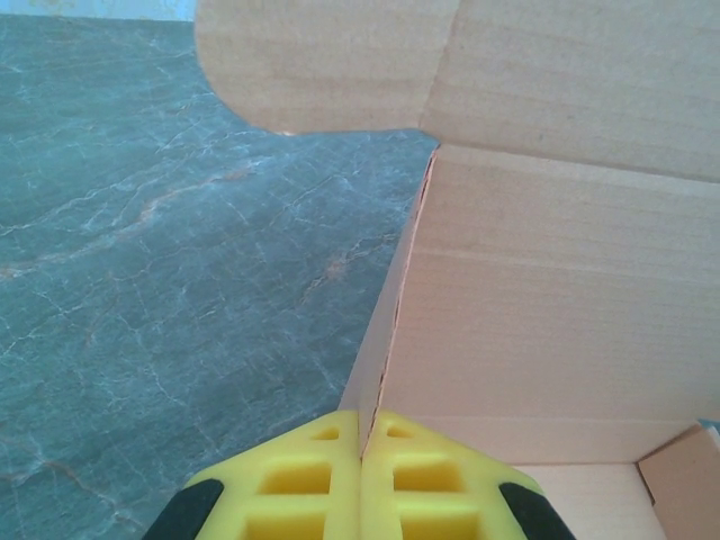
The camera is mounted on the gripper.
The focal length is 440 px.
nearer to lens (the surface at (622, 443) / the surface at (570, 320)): surface at (570, 320)
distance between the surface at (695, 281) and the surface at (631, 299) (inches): 0.6
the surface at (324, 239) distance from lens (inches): 10.5
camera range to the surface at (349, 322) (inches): 9.0
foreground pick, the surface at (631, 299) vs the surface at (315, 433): surface at (315, 433)
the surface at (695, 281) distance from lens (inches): 4.1
